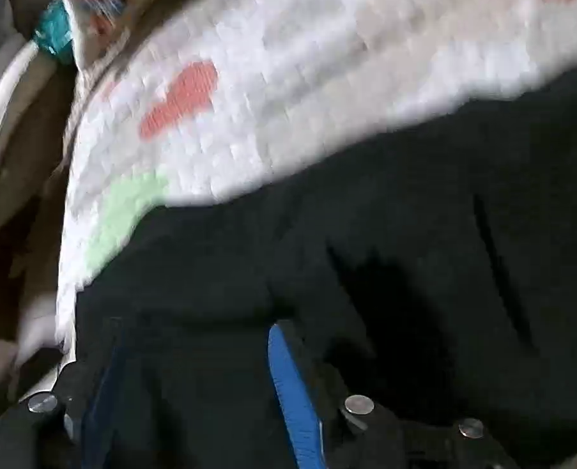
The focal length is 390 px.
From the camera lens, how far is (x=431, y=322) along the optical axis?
0.144 metres

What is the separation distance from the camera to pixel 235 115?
279 millimetres

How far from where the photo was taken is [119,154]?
1.129 ft

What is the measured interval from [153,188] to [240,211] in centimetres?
11.9

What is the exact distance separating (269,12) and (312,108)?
0.128 m

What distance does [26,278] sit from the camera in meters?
1.069

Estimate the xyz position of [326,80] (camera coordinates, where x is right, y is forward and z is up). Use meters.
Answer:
(0.029, 0.248, 0.101)

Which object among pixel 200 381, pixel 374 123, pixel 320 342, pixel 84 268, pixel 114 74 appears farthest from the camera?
pixel 114 74

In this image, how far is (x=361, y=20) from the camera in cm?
24.7

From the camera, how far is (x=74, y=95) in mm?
476

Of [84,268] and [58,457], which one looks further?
[84,268]

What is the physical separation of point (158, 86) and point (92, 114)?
127 mm

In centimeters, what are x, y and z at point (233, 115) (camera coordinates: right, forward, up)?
(-3.9, 28.0, 8.8)

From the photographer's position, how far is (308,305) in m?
0.175

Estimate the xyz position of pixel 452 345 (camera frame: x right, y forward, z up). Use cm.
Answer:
(6.5, 13.7, -4.2)

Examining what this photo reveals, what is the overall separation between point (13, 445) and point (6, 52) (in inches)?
30.82

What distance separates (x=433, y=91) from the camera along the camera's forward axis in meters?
0.205

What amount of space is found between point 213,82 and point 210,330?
208 mm

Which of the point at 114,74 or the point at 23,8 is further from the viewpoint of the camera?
the point at 23,8

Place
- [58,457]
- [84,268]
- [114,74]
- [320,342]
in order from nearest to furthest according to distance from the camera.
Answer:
[58,457]
[320,342]
[84,268]
[114,74]

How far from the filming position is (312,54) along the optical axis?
0.261m

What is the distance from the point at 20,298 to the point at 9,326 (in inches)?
4.09

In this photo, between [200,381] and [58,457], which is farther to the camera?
[200,381]
